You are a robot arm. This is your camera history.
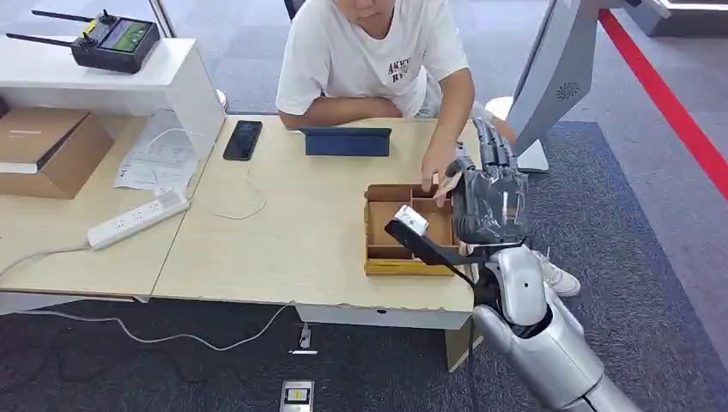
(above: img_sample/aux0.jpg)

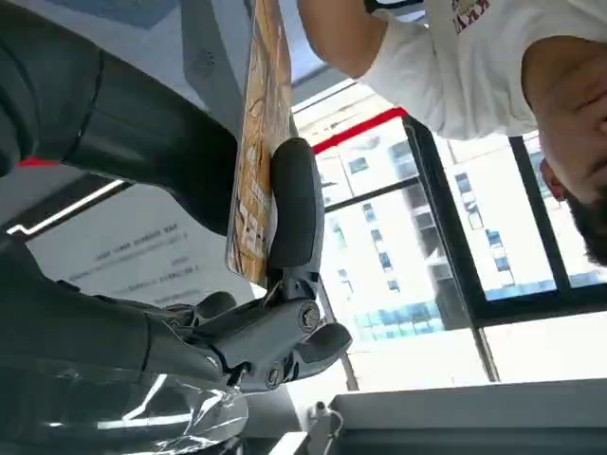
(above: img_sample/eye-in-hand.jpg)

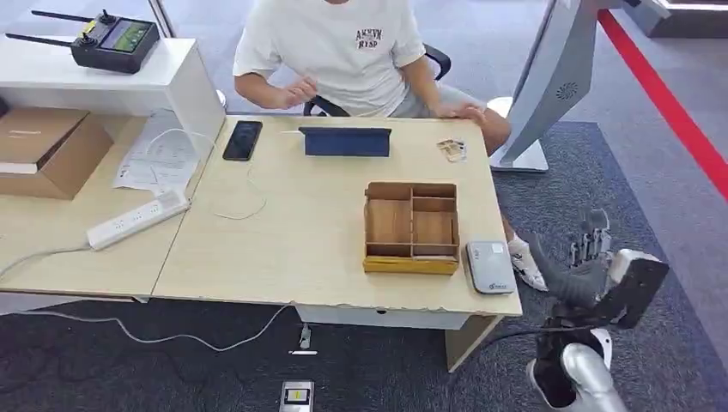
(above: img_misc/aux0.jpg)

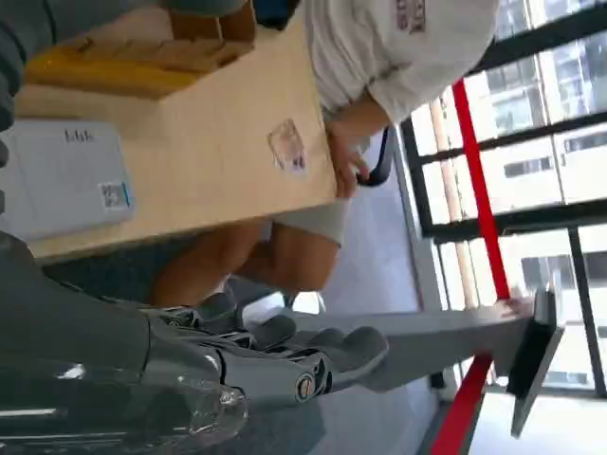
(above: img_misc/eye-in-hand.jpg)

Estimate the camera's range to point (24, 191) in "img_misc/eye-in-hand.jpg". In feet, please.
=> It's 0.9 ft away.
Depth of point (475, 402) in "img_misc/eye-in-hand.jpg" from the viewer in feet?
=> I'd estimate 3.3 ft.
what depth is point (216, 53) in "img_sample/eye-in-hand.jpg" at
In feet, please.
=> Point (216, 53) in "img_sample/eye-in-hand.jpg" sits about 4.3 ft away.
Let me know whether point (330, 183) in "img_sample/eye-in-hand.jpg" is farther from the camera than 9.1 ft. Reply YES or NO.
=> YES
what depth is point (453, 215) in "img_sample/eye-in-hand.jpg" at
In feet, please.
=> The camera is 10.9 ft from point (453, 215) in "img_sample/eye-in-hand.jpg".
